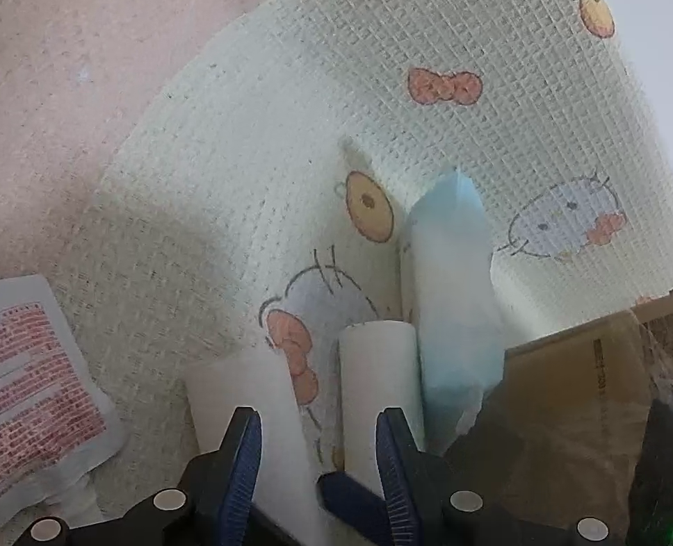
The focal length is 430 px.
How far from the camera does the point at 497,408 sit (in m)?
0.28

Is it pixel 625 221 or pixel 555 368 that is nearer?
pixel 555 368

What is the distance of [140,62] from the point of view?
188 mm

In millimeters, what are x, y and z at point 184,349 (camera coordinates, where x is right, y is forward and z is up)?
(-66, 175, -32)

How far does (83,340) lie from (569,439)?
0.853 ft

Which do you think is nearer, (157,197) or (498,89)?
(157,197)

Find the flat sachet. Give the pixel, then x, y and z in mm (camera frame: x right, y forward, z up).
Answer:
[0,391], at (-109, 103, -35)

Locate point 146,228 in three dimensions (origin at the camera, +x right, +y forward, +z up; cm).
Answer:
(-8.4, 17.7, 2.1)

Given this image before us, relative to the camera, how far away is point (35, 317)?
12.5 cm

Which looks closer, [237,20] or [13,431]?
[13,431]

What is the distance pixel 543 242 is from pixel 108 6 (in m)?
0.43

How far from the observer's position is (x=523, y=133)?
0.34 metres

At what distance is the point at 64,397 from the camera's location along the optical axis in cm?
12.3

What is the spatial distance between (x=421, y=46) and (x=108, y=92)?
232 millimetres

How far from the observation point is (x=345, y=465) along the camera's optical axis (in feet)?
0.69

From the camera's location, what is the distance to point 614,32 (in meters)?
0.26

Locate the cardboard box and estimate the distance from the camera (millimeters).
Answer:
[580, 405], 222 millimeters

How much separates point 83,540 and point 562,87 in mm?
398

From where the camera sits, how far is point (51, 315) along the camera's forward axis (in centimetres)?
13.1
